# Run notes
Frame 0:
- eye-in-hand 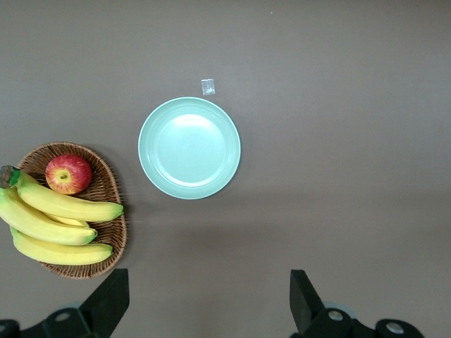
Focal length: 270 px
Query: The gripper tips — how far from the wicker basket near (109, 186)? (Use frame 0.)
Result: Approx. 17.2 inches.
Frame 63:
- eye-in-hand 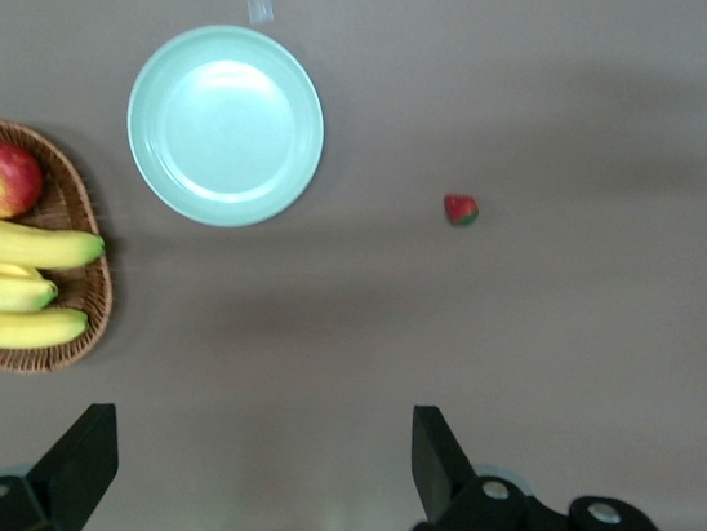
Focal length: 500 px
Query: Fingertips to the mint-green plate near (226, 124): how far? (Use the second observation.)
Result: Approx. 15.8 inches.
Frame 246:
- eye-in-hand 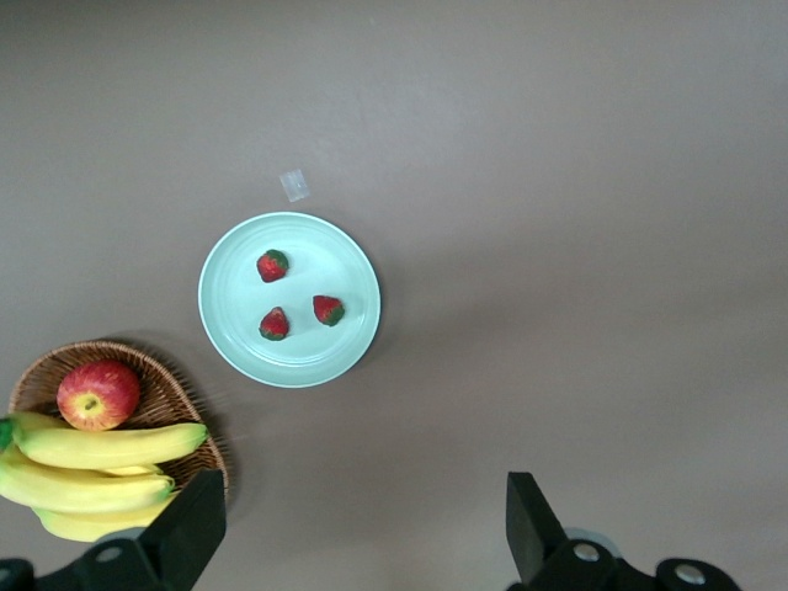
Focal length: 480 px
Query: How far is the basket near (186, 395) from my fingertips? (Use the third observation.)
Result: Approx. 17.0 inches.
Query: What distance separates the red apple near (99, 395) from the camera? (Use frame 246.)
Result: Approx. 19.3 inches.
